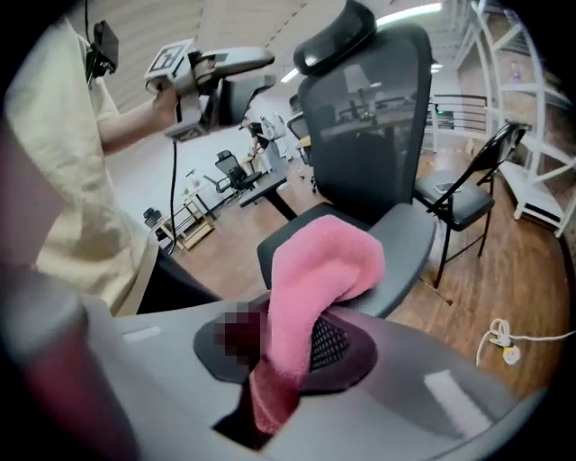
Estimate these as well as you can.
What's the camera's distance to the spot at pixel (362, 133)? 13 inches
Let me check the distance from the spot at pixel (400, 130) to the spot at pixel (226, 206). 141 inches
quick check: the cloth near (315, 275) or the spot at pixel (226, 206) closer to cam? the cloth near (315, 275)
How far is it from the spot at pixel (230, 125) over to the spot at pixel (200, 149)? 150 inches
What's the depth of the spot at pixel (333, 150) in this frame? 17 inches
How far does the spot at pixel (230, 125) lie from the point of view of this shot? 8 inches
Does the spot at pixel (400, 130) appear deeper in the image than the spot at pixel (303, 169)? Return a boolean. false
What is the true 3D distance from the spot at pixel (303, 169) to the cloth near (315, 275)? 123 inches
